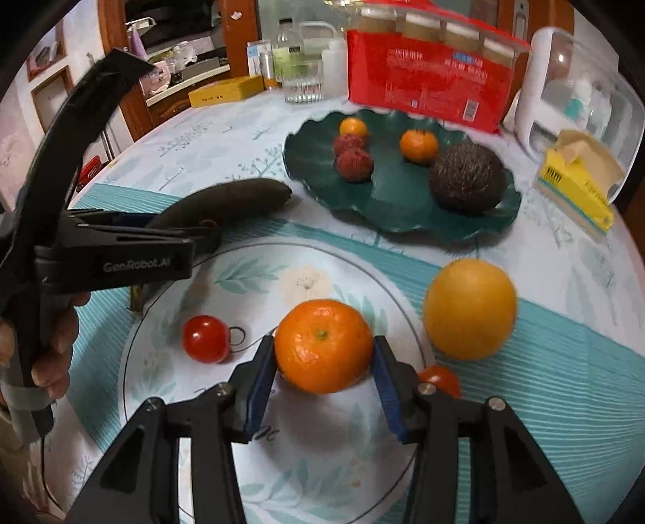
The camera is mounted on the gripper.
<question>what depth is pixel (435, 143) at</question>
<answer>around 19.7cm</answer>
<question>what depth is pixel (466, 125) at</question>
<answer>around 32.0cm</answer>
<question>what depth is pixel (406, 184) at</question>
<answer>around 20.3cm</answer>
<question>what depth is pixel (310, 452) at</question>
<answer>around 10.0cm</answer>
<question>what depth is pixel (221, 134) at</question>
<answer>around 31.0cm</answer>
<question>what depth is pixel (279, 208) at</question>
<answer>around 19.6cm</answer>
